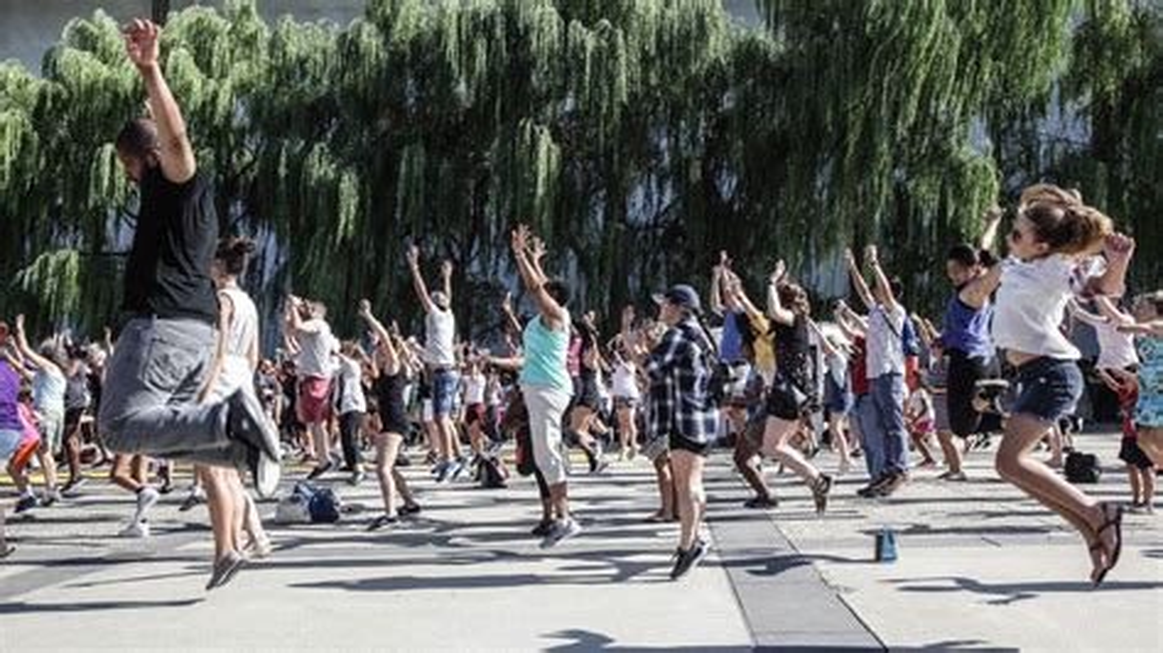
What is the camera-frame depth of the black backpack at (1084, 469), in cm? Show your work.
Edges: (1063, 467), (1100, 467)
True span parallel to the image plane ~ 30.4 cm
Apparent span = 1100 - 1063 = 37 px
Focal length ~ 1270 px
Distance = focal length * true span / apparent span = 1270 * 30.4 / 37 = 1043.5 cm
